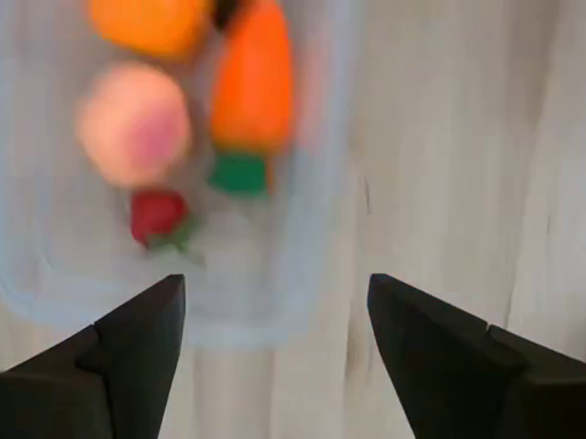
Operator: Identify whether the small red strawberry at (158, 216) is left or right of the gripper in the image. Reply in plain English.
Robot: Left, judging by the image.
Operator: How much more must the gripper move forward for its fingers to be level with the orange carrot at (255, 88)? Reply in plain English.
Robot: About 9.0 cm, forward only.
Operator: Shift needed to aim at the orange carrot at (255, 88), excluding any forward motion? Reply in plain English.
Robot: The move is 0.7 cm left and 5.0 cm up.
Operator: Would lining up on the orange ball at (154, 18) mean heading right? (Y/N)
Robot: N
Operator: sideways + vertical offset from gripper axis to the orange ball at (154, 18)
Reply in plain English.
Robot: To center the orange ball at (154, 18) on the tool axis, the gripper moves 4.9 cm left and 7.8 cm up.
